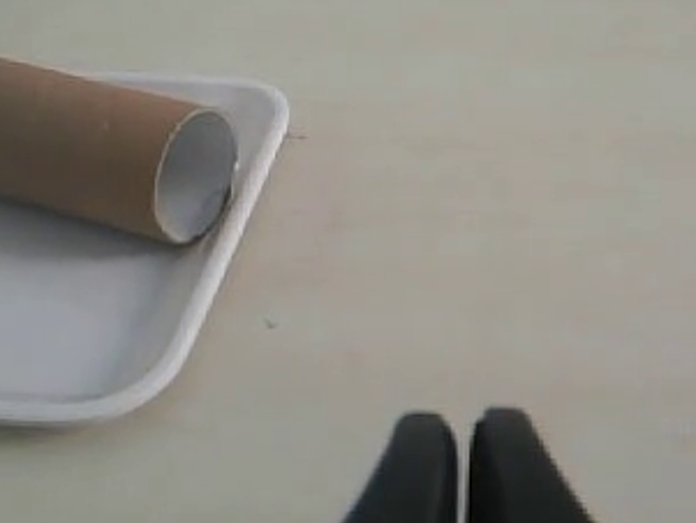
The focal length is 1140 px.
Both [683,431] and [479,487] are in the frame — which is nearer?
[479,487]

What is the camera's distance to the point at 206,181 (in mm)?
434

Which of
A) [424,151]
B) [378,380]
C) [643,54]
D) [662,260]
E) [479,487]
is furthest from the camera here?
[643,54]

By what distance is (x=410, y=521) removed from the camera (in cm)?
9.3

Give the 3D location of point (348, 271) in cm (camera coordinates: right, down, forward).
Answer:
(0.0, 0.4, 41.8)

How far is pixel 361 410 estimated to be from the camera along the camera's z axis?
36.4cm

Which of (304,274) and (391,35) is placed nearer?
(304,274)

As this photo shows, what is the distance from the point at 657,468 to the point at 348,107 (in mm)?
234

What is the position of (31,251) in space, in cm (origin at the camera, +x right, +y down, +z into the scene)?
(-11.6, -0.5, 44.1)

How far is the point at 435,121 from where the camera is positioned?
1.617 ft

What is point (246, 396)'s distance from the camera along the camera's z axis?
1.225 ft

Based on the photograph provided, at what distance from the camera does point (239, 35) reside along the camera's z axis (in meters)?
0.568

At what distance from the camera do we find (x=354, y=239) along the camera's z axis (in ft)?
1.419

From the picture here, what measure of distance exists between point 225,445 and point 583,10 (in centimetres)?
31.6

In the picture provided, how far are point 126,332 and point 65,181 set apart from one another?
0.203 ft

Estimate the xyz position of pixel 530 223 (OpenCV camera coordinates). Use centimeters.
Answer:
(7.0, -1.4, 43.1)

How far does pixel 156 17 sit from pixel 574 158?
0.243m

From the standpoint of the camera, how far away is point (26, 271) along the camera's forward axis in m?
0.431

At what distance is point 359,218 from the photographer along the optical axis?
44.2cm

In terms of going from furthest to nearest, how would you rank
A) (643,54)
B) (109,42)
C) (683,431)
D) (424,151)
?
(109,42) → (643,54) → (424,151) → (683,431)

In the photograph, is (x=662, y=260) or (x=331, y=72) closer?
(x=662, y=260)

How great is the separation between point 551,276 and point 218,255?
12.0cm
